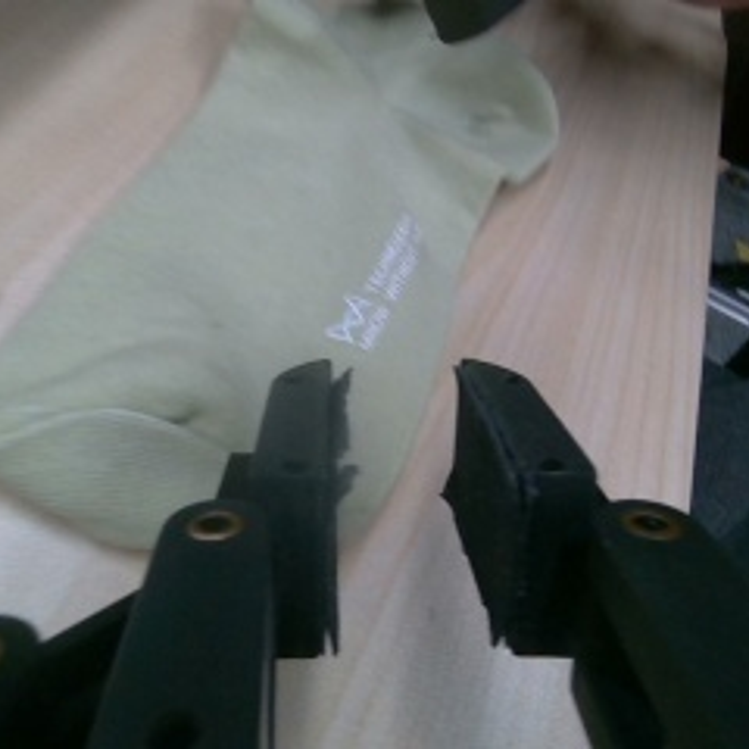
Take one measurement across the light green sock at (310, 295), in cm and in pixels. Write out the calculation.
Real span ≈ 7.6 cm
Edges: (122, 201), (435, 358)
Span in the image = √((435 - 122)² + (358 - 201)²) = 350 px
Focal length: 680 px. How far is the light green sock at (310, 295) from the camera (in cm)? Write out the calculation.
Depth = focal length × real span / span in the image = 680 × 7.6 / 350 = 14.8 cm
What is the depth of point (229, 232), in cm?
14.9
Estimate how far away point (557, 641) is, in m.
0.068
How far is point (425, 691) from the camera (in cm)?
11.6
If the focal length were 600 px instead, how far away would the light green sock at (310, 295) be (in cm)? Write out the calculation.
Depth = focal length × real span / span in the image = 600 × 7.6 / 350 = 13.0 cm
